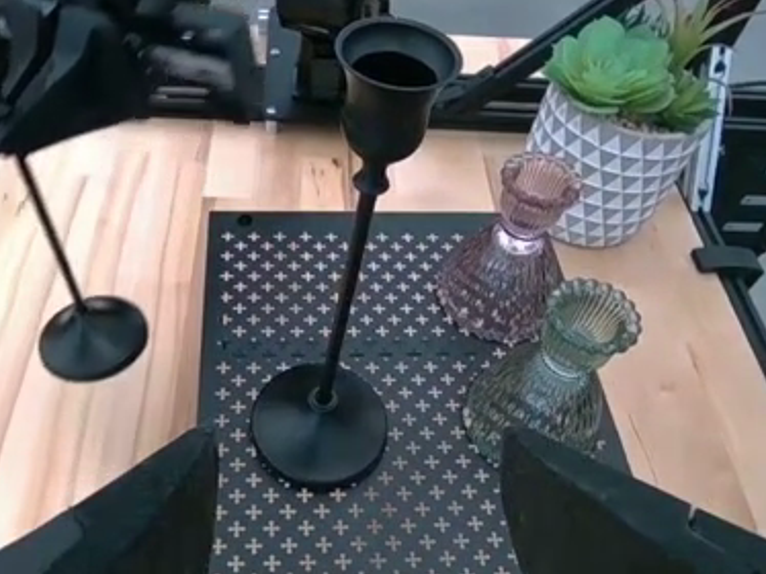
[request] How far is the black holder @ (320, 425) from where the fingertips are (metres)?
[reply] about 0.216m
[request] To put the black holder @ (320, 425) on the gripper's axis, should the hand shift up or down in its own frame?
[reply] down
